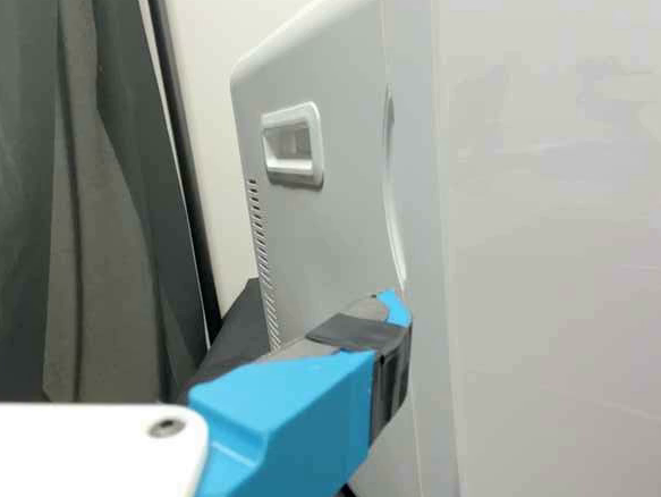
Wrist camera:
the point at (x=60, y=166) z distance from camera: 41.6 in
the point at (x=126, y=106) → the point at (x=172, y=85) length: 5.3 in
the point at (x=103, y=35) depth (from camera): 43.4 in
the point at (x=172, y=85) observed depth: 47.7 in
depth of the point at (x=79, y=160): 42.3 in
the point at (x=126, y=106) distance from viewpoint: 44.5 in
